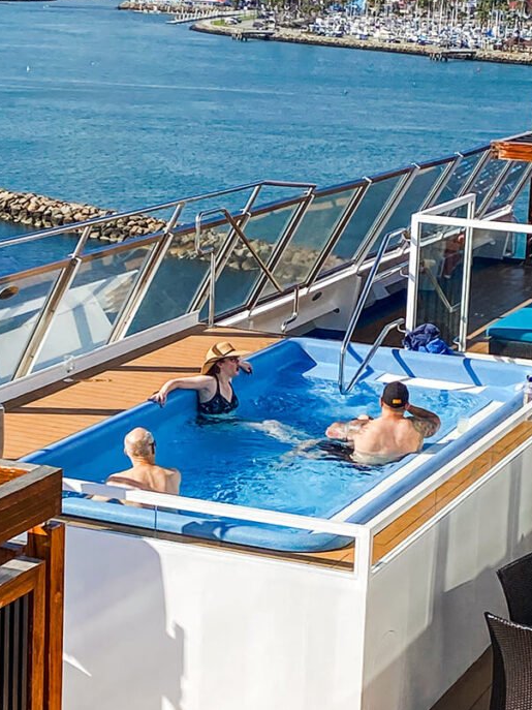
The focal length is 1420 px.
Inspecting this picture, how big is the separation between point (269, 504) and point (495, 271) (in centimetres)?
260

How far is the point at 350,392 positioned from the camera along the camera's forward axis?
10.2 m

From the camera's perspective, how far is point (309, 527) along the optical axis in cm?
562

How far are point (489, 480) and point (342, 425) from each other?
2755mm

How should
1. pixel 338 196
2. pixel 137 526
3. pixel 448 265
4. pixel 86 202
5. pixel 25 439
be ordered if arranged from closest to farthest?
pixel 137 526
pixel 25 439
pixel 448 265
pixel 338 196
pixel 86 202

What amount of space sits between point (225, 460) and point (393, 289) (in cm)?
525

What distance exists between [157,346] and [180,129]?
57.5m

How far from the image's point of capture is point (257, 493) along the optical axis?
9300 mm

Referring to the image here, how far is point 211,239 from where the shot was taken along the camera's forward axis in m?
11.1

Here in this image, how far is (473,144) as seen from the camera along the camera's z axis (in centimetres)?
6660

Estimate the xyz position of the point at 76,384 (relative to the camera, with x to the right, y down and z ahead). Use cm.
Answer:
(-125, 20, 941)

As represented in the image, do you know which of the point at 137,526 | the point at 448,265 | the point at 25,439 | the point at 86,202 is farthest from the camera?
the point at 86,202

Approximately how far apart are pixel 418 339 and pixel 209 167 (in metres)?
47.5

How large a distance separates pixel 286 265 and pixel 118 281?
255cm

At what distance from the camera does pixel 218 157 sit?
5876 centimetres

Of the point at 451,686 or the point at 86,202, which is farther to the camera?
the point at 86,202

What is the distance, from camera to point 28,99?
73142 mm

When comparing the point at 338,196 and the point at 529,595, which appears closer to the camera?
the point at 529,595

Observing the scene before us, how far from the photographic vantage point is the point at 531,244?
11182 millimetres

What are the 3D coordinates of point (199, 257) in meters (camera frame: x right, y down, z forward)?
(-0.51, -0.75, 10.99)

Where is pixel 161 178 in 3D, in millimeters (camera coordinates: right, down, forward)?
(-3981, -6742, 54445)

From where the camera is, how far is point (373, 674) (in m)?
5.68
